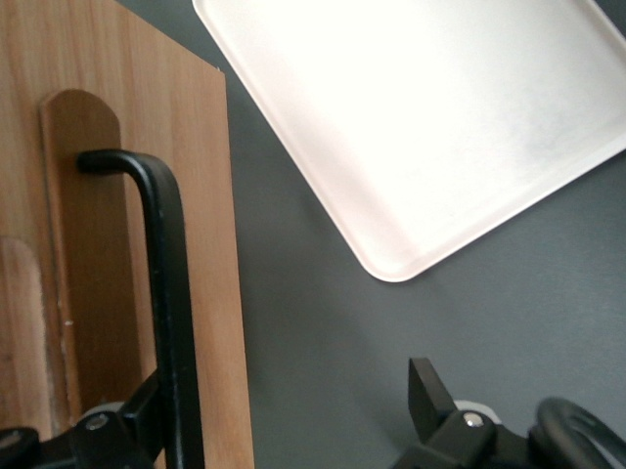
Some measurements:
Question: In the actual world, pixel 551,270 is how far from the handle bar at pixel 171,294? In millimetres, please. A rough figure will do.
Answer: Pixel 551,270 and the handle bar at pixel 171,294 are 318 mm apart.

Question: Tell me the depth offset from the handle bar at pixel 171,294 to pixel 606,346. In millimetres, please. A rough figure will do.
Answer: Compared with the handle bar at pixel 171,294, pixel 606,346 is farther from the lens by 192 mm.

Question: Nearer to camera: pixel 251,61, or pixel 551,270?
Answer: Between pixel 251,61 and pixel 551,270, the one more in the foreground is pixel 551,270.

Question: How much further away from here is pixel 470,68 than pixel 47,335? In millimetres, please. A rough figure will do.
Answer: With pixel 47,335 set to zero depth, pixel 470,68 sits at 206 mm.

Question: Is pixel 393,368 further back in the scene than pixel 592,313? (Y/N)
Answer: Y

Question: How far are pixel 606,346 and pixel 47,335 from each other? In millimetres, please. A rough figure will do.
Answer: The vector from pixel 606,346 to pixel 47,335 has a length of 386 mm.

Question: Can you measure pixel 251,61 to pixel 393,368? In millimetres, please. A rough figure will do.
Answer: As the crow flies, pixel 251,61 to pixel 393,368 is 343 mm.

